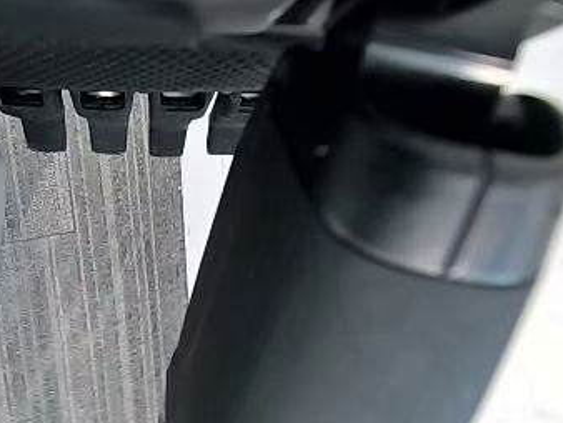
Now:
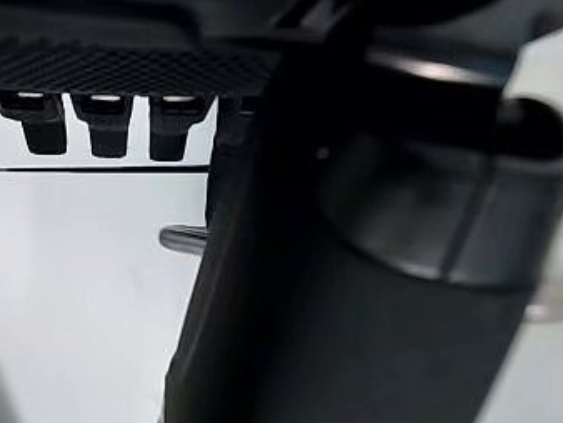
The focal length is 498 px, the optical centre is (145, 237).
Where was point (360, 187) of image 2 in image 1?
on the gripper
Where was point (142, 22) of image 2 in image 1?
on the gripper
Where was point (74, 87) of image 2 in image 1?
on the gripper
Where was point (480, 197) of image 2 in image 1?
on the gripper
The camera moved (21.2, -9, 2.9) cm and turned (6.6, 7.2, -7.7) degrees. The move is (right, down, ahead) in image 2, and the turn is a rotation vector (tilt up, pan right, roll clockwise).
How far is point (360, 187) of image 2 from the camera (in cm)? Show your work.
Match in image 1: it moves with the camera, so can't triangulate
Estimated depth ~ 3.8 cm
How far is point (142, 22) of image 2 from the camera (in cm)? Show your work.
Match in image 1: it moves with the camera, so can't triangulate
Estimated depth ~ 5.5 cm
